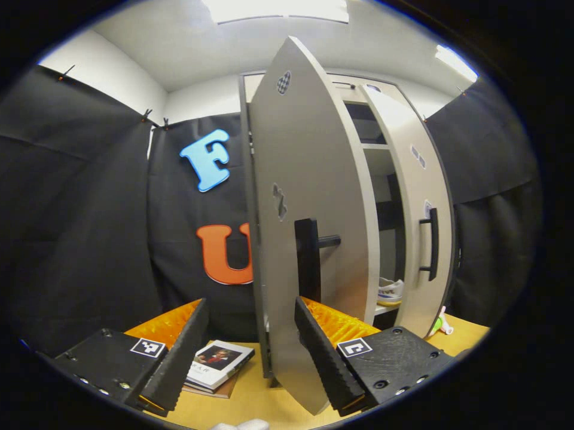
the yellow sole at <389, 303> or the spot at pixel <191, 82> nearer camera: yellow sole at <389, 303>
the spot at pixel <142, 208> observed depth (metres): 0.665
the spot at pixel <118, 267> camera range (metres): 0.481
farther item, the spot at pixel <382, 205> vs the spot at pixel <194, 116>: spot at pixel <194, 116>
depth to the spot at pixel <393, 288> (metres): 0.359
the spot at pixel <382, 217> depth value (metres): 0.644
